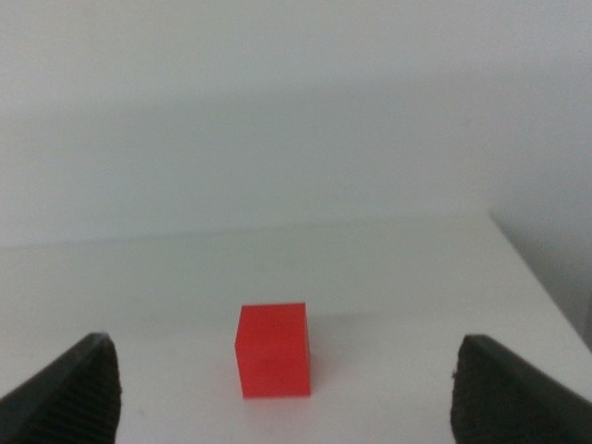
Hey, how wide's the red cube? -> Side to side, the width of the red cube is about 5.0 cm.
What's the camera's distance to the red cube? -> The distance from the camera to the red cube is 38.2 cm.
